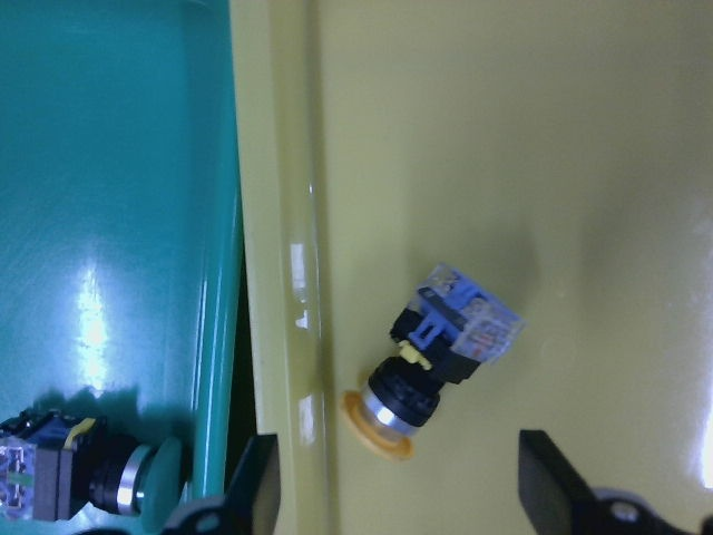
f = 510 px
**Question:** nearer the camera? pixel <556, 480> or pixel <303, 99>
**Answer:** Pixel <556, 480>.

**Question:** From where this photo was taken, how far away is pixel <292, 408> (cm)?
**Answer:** About 21.0 cm.

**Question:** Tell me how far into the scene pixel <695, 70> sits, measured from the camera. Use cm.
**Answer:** About 21.5 cm.

